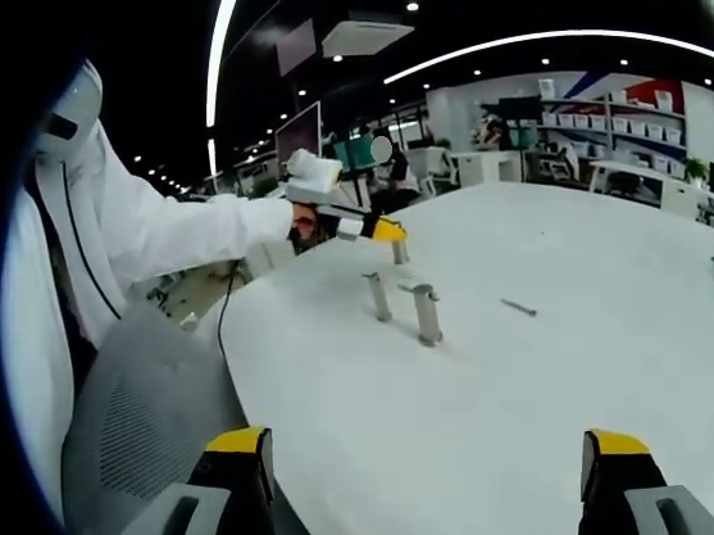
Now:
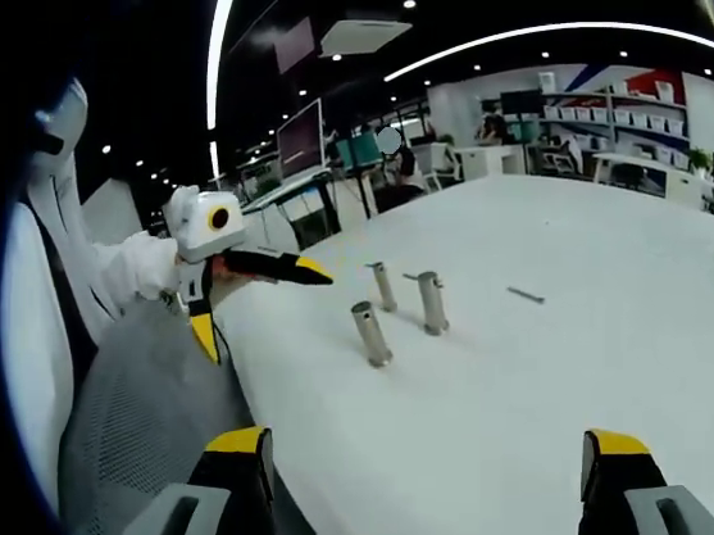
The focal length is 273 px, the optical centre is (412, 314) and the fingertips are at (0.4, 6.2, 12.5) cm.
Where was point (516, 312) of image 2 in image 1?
[509, 324]
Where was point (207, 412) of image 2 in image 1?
[201, 417]
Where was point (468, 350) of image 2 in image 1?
[463, 361]
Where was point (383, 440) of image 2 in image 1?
[380, 446]
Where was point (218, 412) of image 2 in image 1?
[212, 417]
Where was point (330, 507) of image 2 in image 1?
[326, 510]
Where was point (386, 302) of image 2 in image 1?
[381, 312]
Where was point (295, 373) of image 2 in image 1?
[292, 379]
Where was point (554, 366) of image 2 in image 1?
[545, 377]
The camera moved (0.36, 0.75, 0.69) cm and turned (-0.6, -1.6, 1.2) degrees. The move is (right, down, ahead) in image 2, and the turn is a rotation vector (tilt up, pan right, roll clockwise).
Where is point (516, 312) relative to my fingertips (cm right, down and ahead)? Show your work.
Match in image 1: (509, 324)
Lens distortion: small
With the camera's turn undone = (509, 324) rotated by (0.6, 1.6, -1.2) degrees = (518, 319)
Disparity in y = 319 - 312 = 7 px, too small to triangulate
Depth by eye: about 28.7 cm
Right of the camera: about 11.4 cm
Down from the camera: about -0.2 cm
Offset = (right, down, depth) - fingertips = (11.4, -0.2, 28.7) - (0.4, 6.2, 12.5) = (11.0, -6.4, 16.2) cm
Between the fingers? no
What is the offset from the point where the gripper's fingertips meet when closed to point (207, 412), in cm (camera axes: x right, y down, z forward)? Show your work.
Match in image 1: (201, 417)
Lens distortion: too large to triangulate
Depth by eye: about 21.1 cm
Right of the camera: about -21.4 cm
Down from the camera: about 10.2 cm
Offset = (right, down, depth) - fingertips = (-21.4, 10.2, 21.1) - (0.4, 6.2, 12.5) = (-21.8, 4.0, 8.6) cm
Between the fingers? no
